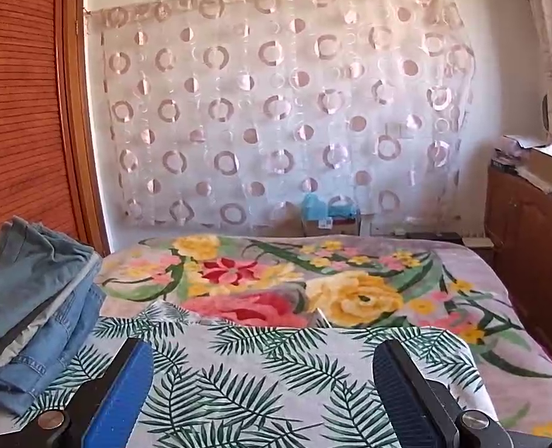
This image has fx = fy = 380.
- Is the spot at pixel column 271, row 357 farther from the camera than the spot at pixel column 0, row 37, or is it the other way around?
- the spot at pixel column 0, row 37
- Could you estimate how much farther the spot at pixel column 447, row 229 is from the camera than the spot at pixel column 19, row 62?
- ~116 centimeters
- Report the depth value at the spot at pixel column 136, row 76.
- ~208 centimeters
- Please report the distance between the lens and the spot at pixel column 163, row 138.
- ~219 centimeters
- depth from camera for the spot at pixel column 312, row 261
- ~136 centimeters
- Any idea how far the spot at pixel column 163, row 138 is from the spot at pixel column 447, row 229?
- ~180 centimeters
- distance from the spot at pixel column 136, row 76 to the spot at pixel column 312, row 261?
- ~161 centimeters
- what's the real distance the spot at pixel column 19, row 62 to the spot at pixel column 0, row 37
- ~12 centimeters
